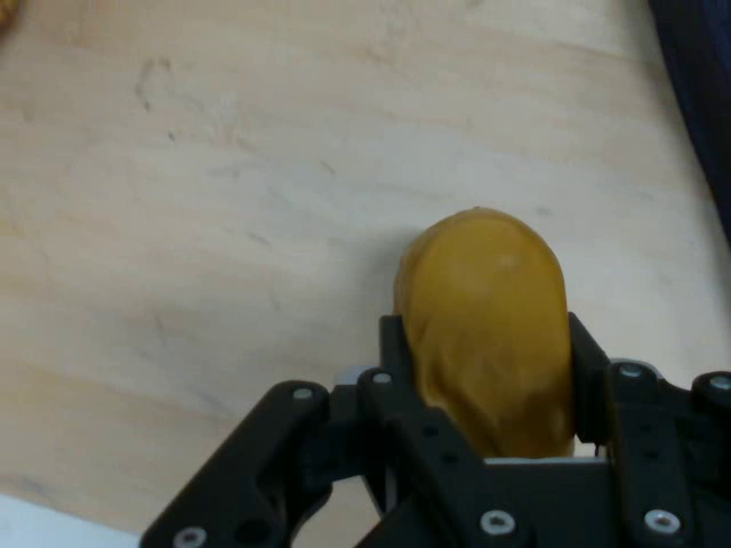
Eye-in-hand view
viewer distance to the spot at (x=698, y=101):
24 centimetres
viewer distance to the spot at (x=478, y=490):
10 centimetres
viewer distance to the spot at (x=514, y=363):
16 centimetres
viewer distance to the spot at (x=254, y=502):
11 centimetres
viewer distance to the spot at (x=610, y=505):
11 centimetres
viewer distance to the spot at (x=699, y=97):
24 centimetres
